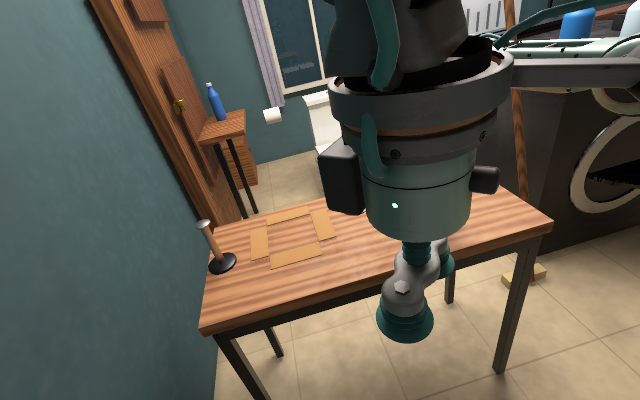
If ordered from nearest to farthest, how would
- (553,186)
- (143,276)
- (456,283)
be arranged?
(143,276), (553,186), (456,283)

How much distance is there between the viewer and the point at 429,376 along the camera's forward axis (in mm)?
1335

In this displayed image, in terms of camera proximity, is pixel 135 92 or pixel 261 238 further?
pixel 135 92

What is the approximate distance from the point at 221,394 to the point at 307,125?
2.756 metres

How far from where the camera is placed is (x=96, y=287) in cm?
88.5

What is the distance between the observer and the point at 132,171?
4.169 feet

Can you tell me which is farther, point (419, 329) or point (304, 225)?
point (304, 225)

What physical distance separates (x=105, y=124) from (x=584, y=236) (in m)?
2.499

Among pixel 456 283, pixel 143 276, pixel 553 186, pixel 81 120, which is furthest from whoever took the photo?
pixel 456 283

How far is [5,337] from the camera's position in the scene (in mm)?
604

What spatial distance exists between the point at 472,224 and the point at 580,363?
979mm

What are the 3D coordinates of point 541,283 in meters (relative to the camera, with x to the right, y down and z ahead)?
(1.188, 0.448, 1.605)

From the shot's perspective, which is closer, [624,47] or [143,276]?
[624,47]

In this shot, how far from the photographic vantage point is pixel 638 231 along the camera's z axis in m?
1.763

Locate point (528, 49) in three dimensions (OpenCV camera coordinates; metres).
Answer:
(0.322, -0.232, 0.462)

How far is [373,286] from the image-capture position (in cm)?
82.4

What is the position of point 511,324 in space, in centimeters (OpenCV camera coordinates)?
(69.9, 45.5, 109.3)

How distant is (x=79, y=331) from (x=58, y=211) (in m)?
0.328

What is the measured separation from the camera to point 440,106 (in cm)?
9.4

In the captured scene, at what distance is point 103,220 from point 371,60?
1.173 meters

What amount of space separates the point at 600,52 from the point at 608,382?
145.5cm

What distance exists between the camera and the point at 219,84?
308.9 centimetres

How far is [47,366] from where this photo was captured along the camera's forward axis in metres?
0.673
